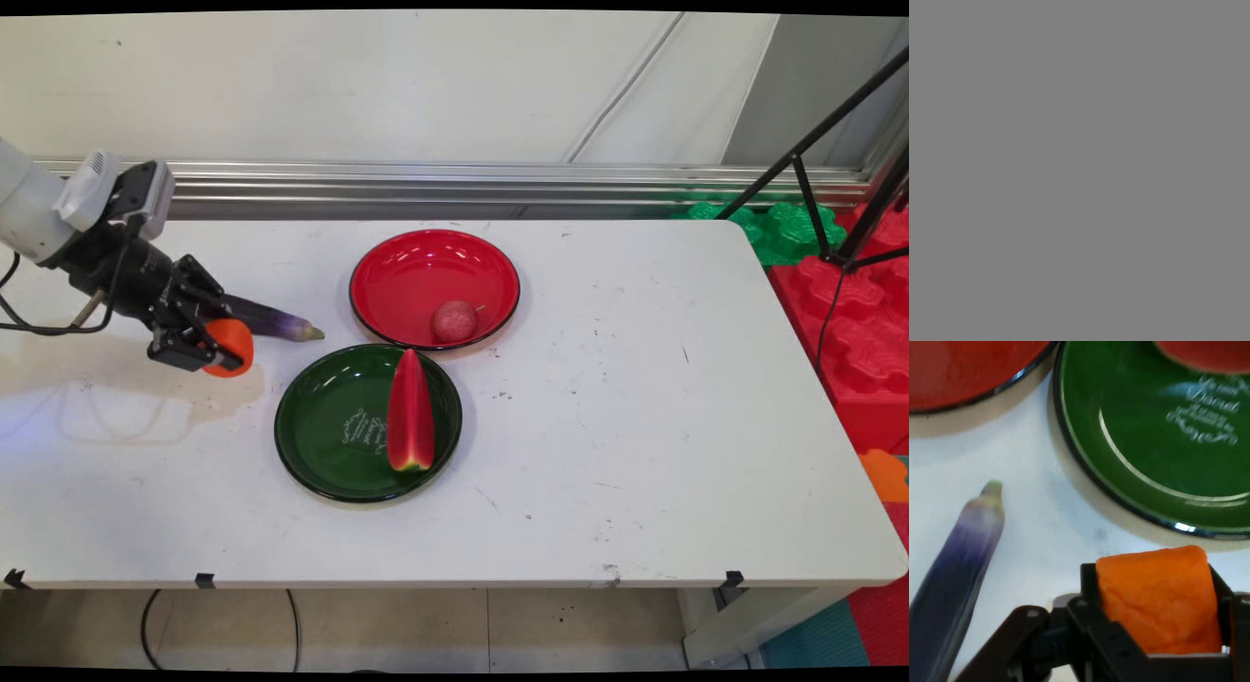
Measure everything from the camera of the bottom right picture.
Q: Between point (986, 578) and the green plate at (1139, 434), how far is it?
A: 15.1 cm
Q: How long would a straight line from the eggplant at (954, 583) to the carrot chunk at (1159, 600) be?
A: 15.4 cm
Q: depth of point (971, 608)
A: 28.2 cm
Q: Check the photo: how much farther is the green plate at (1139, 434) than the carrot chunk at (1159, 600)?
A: 16.9 cm
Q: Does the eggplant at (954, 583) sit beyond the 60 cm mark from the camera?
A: No
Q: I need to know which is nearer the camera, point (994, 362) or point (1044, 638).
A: Point (1044, 638)
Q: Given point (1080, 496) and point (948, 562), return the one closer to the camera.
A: Point (948, 562)
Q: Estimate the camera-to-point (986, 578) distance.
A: 29.8 cm
